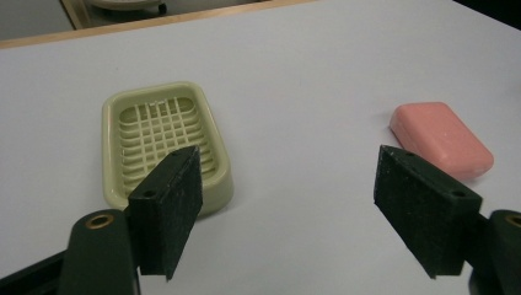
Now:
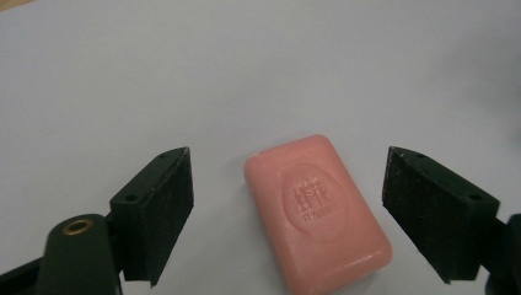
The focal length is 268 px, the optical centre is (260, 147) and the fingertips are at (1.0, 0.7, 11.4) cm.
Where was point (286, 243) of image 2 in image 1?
[432, 144]
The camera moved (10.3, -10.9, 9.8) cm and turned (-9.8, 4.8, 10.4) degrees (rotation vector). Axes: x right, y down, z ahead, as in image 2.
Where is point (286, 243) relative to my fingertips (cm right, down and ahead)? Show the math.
In image 1: (432, 144)
Lens distortion: small
Without the rotation = (432, 144) rotated by (9.8, -4.8, -10.4) degrees = (399, 70)
Shift in y = 70 − 243 = -173 px
Pixels from centre = 70 − 147 = -77 px
Depth = (focal length × move down − pixels from centre × move ahead) / shift = (268 × (-10.9) − (-77) × 9.8) / (-173) = (-2921.2 − (-754.6)) / (-173) = -2166.6 / (-173) = 12.5 cm
Right of the camera = (x − centre x) × depth / focal length = (286 − 260) × 12.5 / 268 = 1.2 cm
Down from the camera = (y − centre y) × depth / focal length = (243 − 147) × 12.5 / 268 = 4.5 cm
From the fingertips = (right, down, depth) − fingertips = (1.2, 4.5, 12.5) − (1.0, 0.7, 11.4) = (0.2, 3.8, 1.1) cm
Between the fingers? no
